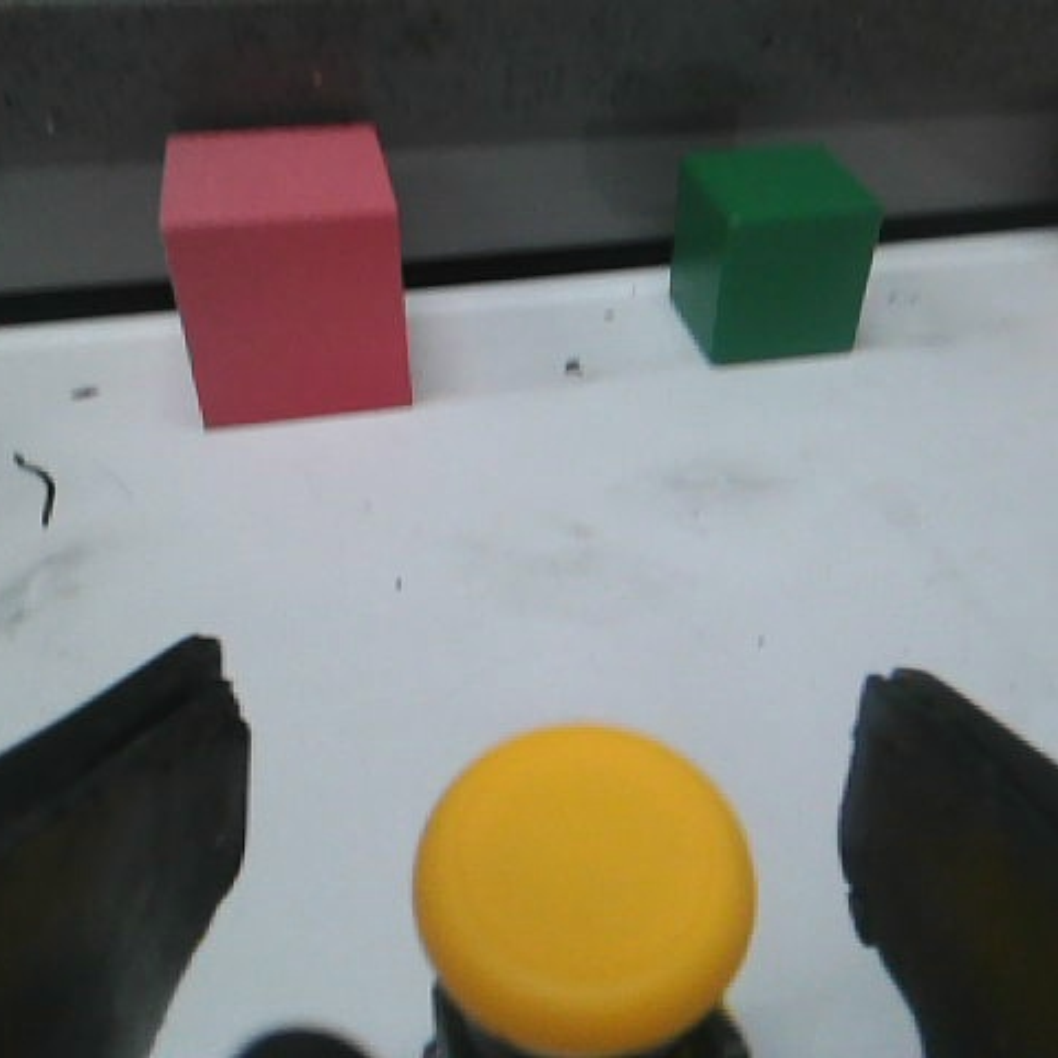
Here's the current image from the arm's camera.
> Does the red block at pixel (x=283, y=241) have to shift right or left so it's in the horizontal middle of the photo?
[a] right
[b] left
a
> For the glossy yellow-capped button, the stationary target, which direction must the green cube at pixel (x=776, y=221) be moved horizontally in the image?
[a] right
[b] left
b
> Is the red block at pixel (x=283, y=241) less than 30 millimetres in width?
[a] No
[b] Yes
a
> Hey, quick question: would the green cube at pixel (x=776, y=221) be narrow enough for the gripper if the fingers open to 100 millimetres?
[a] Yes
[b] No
a
